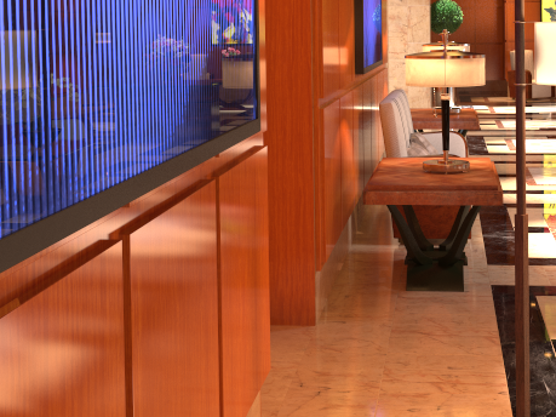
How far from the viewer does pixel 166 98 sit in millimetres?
2103

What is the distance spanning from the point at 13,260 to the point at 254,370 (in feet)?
6.85

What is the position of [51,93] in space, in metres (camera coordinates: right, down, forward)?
(-0.32, -0.16, 1.50)

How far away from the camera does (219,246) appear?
9.43 feet

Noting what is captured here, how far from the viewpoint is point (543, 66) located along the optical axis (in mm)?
3239

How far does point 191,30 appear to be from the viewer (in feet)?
7.54

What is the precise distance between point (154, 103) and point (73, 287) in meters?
0.42

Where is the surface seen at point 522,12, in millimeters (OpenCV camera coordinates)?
(760, -604, 3265)

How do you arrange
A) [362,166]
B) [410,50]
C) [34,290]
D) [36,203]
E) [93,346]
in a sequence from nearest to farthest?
[36,203] < [34,290] < [93,346] < [362,166] < [410,50]

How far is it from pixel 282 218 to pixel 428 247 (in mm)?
1509

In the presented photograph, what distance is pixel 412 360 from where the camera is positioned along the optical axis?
4.71m

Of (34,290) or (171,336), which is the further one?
(171,336)

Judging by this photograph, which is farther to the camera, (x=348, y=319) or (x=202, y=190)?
(x=348, y=319)

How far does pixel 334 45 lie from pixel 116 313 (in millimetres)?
3865

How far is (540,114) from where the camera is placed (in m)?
17.2

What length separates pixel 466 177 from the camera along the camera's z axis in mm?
5856

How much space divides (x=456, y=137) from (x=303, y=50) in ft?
12.4

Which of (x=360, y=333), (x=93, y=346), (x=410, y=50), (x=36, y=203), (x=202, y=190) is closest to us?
(x=36, y=203)

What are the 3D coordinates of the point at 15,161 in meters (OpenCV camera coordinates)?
(-0.33, -0.06, 1.38)

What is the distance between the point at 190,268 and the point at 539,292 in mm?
3642

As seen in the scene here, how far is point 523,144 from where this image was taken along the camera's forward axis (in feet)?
10.9

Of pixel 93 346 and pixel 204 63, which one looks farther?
pixel 204 63

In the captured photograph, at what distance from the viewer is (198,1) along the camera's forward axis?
235 centimetres
